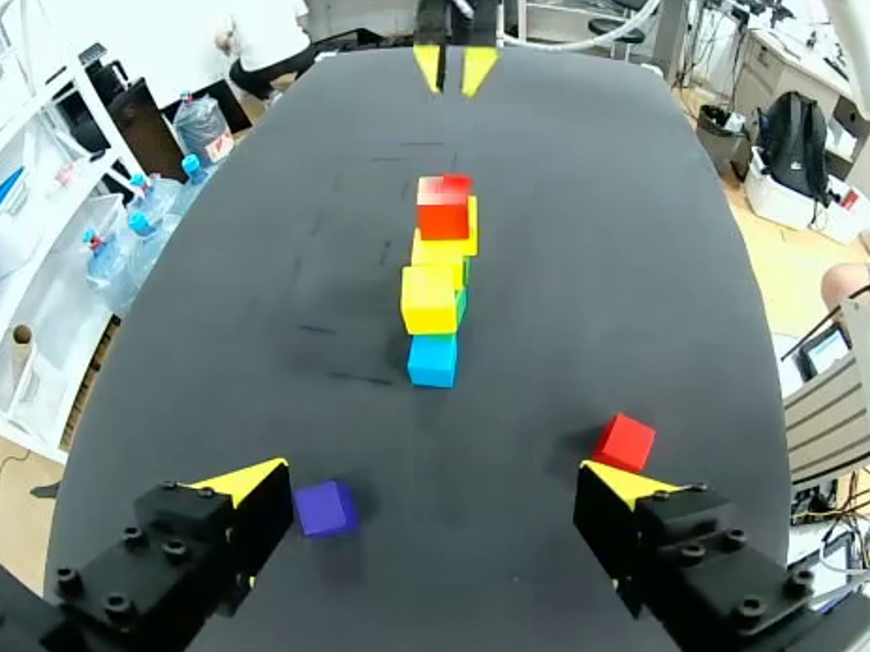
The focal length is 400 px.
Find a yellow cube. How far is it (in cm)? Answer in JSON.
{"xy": [427, 286], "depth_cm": 22.6}
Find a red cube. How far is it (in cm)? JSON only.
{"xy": [624, 446], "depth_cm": 22.3}
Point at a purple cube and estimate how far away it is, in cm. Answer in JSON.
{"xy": [324, 506], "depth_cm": 22.3}
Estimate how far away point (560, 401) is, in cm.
27.4
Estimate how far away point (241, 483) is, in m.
0.082
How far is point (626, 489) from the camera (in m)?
0.082
